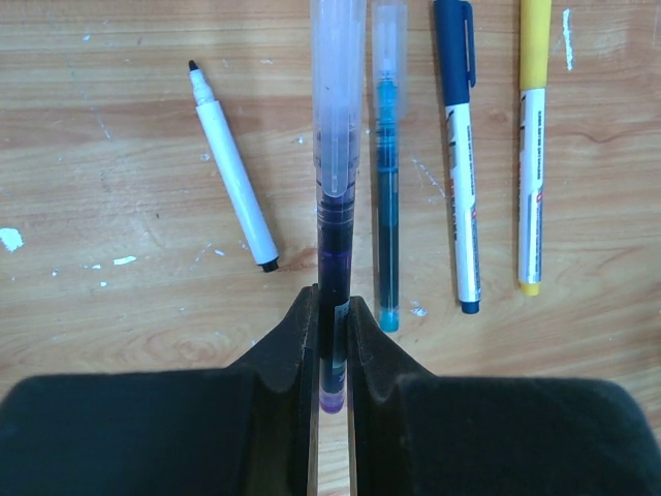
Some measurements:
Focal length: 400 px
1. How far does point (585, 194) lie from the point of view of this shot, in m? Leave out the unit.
0.208
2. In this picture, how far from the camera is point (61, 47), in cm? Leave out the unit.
14.2
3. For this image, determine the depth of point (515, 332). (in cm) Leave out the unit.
22.0
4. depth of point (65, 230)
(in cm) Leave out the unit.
15.7
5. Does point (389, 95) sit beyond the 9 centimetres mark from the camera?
yes
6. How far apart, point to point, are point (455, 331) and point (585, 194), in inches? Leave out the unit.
3.8
